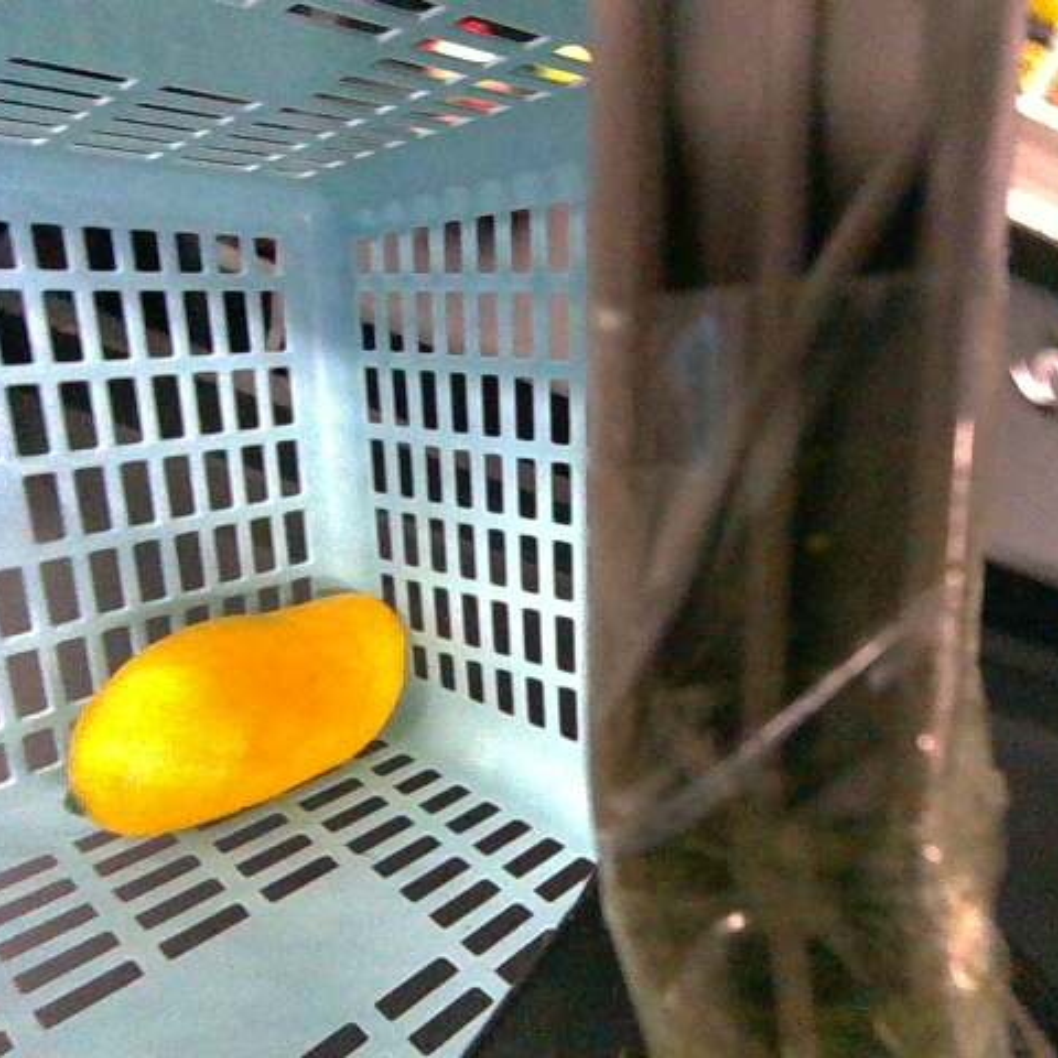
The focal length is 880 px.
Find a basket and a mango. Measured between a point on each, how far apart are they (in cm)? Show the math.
Basket: pixel (267, 236), depth ≈ 30.5 cm
Mango: pixel (232, 710), depth ≈ 28.0 cm
Offset across the image ≈ 16.0 cm
Depth offset = 30.5 − 28.0 = 2.5 cm
Straight-line distance = √(offset across the image² + depth offset²) = √(16.0² + 2.5²) = 16.2 cm
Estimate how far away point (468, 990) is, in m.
0.256
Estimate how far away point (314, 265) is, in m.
0.316
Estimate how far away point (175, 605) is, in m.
0.317
